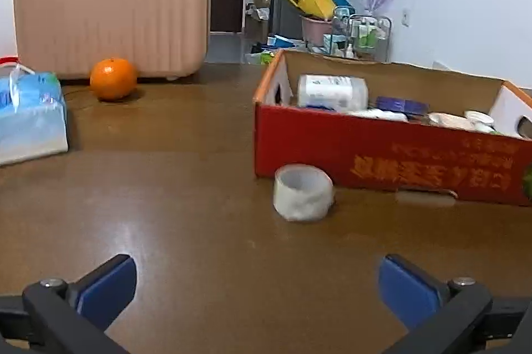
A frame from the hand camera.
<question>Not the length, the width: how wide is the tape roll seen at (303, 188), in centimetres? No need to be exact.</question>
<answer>about 5 centimetres</answer>
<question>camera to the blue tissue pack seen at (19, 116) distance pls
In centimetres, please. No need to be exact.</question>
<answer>about 35 centimetres</answer>
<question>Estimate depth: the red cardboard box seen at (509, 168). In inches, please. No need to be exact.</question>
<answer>about 13 inches</answer>
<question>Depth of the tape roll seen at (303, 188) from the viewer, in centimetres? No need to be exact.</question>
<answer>about 33 centimetres</answer>
